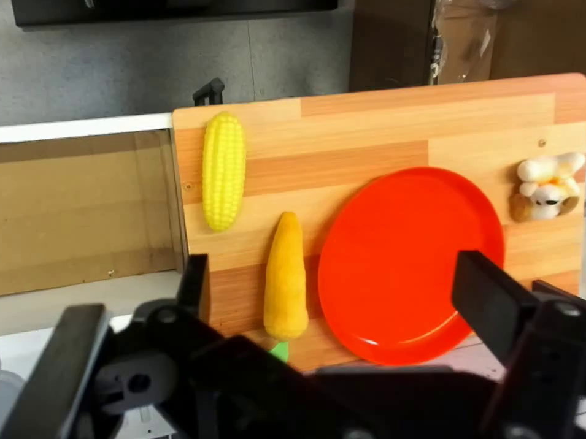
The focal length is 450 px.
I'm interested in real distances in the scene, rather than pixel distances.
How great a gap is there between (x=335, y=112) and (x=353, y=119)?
0.018 metres

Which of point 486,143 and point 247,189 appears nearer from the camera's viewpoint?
point 247,189

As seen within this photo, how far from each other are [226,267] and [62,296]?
0.561ft

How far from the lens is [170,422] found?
0.109 meters

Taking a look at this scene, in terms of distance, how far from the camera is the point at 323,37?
3.374 ft

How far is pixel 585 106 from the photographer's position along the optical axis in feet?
1.471

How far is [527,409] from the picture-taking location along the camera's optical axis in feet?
0.255

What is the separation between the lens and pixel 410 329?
0.434 m

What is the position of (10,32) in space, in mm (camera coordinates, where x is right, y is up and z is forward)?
(-551, 365, 838)

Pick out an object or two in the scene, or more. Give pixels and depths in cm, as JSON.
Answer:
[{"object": "carrot plush toy", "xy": [285, 277], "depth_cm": 36.8}, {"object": "wooden counter", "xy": [333, 141], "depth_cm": 38.5}]

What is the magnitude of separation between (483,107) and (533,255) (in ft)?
0.523

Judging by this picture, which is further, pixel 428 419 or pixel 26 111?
pixel 26 111

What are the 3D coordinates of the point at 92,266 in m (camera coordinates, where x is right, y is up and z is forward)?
(-0.204, -0.048, 0.445)

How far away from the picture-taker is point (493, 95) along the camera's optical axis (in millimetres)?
420

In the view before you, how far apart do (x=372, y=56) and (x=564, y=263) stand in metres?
0.583

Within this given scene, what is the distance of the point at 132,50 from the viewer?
0.912 metres

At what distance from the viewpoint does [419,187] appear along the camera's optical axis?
41.2 centimetres

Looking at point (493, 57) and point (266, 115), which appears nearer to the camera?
point (266, 115)
